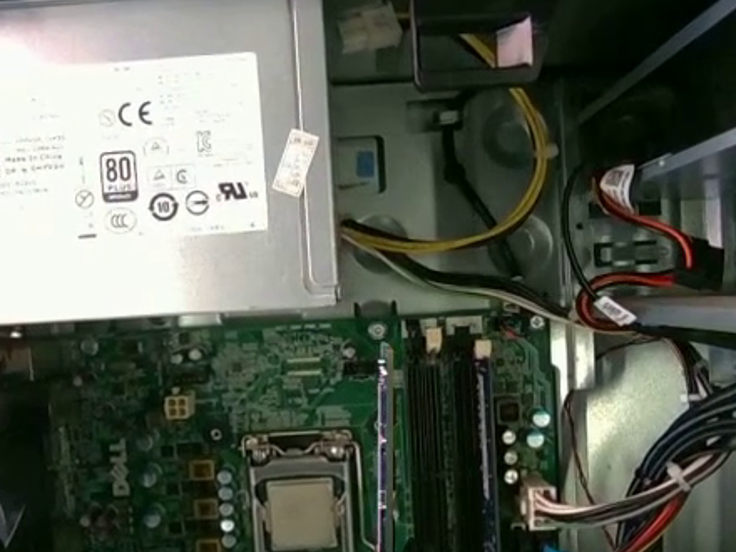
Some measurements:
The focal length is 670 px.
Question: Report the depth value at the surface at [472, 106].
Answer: Approximately 12.4 in

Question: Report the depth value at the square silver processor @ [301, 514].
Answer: Approximately 11.5 in

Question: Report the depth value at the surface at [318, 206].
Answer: Approximately 6.3 in

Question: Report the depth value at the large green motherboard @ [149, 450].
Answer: Approximately 11.7 in

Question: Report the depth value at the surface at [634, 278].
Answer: Approximately 10.1 in

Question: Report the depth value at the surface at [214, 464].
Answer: Approximately 11.6 in

